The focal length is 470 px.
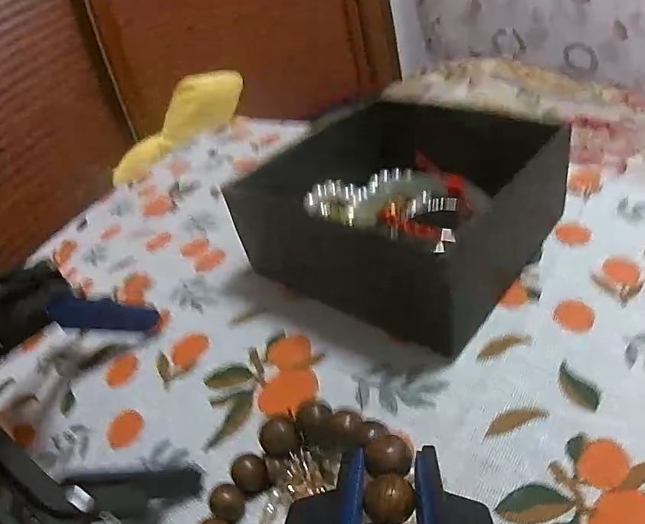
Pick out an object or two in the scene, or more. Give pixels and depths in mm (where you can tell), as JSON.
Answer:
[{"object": "silver bead bracelet", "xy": [331, 196]}, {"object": "black box", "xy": [391, 281], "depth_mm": 180}, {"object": "brown wooden bead bracelet", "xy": [246, 472]}]

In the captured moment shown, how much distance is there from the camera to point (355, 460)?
0.108 meters

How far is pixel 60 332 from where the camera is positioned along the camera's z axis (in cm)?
28.1

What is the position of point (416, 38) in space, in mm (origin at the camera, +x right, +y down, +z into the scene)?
(428, -1149, 2174)

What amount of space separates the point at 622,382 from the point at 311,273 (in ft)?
0.477

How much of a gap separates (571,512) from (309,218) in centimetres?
14.8

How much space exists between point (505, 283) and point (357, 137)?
0.456 feet

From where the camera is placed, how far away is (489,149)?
0.252 metres

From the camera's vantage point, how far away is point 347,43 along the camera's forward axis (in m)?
1.260

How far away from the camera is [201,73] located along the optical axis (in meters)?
0.956

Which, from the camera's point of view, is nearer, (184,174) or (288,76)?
(184,174)

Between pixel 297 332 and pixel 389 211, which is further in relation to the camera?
pixel 389 211

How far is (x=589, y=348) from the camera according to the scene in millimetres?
171

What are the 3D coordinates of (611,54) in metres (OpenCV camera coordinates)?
(1.144, -0.933, 1.571)

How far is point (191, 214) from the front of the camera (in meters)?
0.354

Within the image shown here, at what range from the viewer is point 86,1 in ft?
2.338

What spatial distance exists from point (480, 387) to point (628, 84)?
6.665 ft

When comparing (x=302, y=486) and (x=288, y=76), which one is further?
(x=288, y=76)
